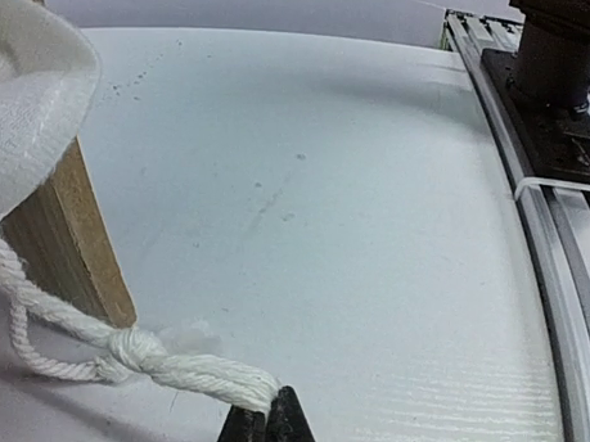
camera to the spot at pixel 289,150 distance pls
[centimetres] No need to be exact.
I'd estimate 26 cm.
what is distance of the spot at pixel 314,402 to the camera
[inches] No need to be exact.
Close to 6 in.
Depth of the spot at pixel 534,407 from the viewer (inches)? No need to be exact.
Approximately 6 in.
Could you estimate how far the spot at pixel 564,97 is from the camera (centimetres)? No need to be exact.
Somewhere near 26 cm.
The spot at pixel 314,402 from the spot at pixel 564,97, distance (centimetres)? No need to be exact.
About 26 cm.
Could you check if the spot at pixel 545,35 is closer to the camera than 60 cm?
Yes.
